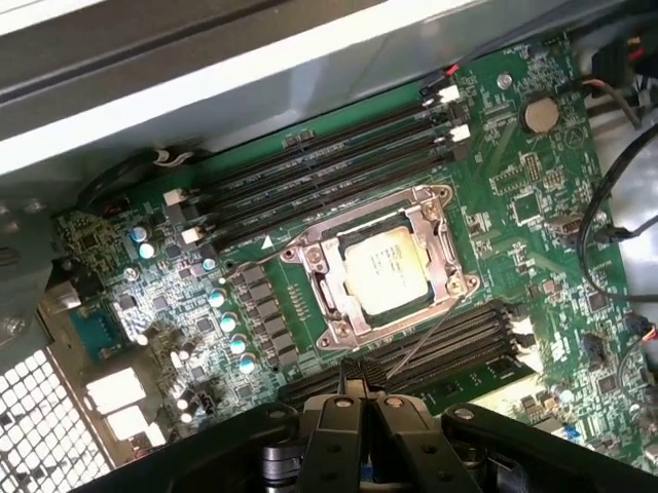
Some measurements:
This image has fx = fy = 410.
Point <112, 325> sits 22cm from the camera.
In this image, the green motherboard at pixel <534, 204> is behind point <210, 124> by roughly 7cm.
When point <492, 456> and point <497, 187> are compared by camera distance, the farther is point <497, 187>.
